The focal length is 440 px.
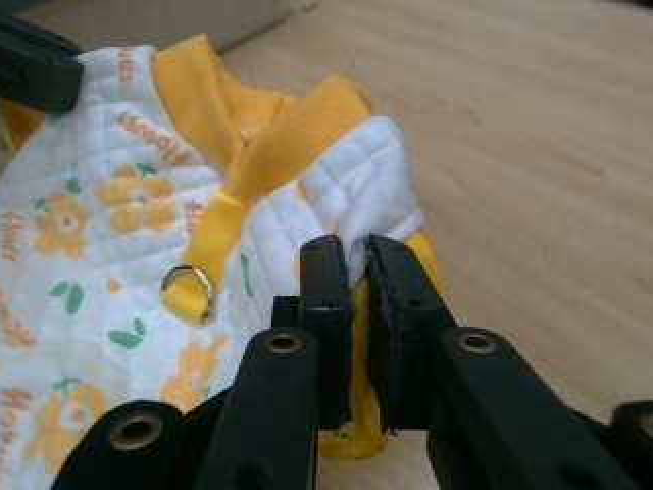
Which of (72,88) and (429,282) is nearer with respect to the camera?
(429,282)

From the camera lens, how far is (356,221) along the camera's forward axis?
0.321ft

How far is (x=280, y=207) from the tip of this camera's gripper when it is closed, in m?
0.03

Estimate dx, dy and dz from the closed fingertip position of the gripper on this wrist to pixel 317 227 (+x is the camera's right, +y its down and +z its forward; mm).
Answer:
(-8, -13, -1)

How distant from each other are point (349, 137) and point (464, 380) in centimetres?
6.4

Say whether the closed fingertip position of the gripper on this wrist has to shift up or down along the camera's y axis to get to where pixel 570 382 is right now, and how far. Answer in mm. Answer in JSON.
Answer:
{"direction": "down", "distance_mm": 41}

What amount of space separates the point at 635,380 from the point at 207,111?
0.18 m

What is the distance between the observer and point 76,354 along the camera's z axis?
0.517 feet

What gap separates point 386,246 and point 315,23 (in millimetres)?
311

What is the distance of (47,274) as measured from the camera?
17.2 centimetres

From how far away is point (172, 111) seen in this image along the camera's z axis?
0.547 ft

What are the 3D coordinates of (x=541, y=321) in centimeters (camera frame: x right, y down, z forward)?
(8.5, 3.0, 17.8)

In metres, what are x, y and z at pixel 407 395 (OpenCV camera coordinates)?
(0.014, 0.027, 0.079)

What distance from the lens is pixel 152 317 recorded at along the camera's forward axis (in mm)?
169

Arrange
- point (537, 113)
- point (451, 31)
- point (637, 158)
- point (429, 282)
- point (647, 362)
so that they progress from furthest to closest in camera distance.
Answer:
point (451, 31)
point (537, 113)
point (637, 158)
point (647, 362)
point (429, 282)

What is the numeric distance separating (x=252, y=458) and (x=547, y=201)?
0.687ft

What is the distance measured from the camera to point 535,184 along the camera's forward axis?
225 mm

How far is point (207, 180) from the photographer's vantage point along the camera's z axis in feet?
0.56

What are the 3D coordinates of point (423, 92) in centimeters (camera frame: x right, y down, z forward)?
(6.1, -9.6, 28.0)

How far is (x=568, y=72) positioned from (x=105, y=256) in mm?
290

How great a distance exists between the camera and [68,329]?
16.4 cm

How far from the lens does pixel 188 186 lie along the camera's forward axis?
17.1 cm

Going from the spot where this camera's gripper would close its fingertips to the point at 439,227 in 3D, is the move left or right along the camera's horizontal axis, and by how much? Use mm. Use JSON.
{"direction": "right", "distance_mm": 48}

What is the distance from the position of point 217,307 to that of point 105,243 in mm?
56

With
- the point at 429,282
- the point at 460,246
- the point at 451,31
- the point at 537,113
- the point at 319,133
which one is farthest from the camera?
the point at 451,31
